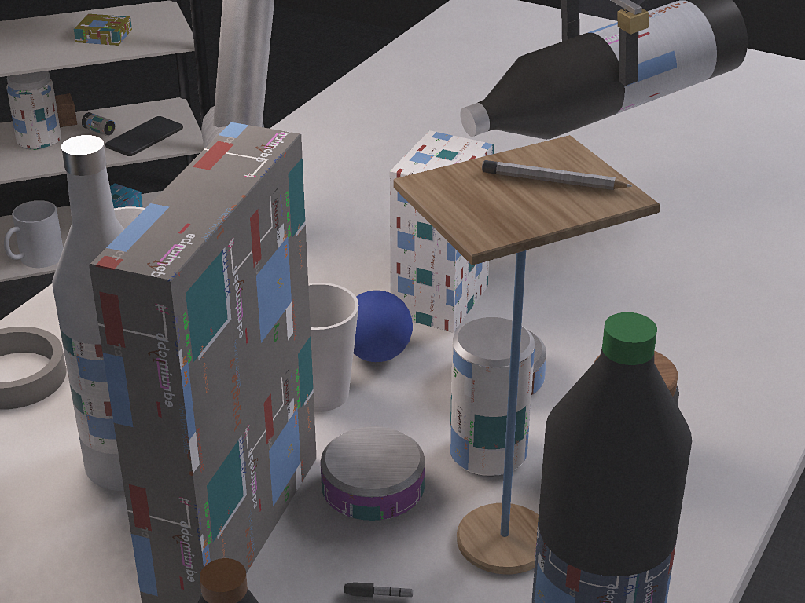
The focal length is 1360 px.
**Which of the two, the box near (211, 358) or the bottle near (590, 71), is further from the camera?**
The bottle.

**How far apart are the can near (373, 473) and the box near (211, 358) in real space, point to point?**
0.235 meters.

**What's the camera depth reading for point (479, 10)?**
1.955 meters.

**From the camera, how far is the can near (373, 473)?**
1.084 meters.

**In this picture, how far from the camera is point (599, 592)?**
0.838 meters.

**Depth to point (436, 513), please.**
1.098 meters.

**i need the depth for point (328, 389)**
1.188 meters.

**Give me the range from the camera to point (174, 572).**
0.971 meters.

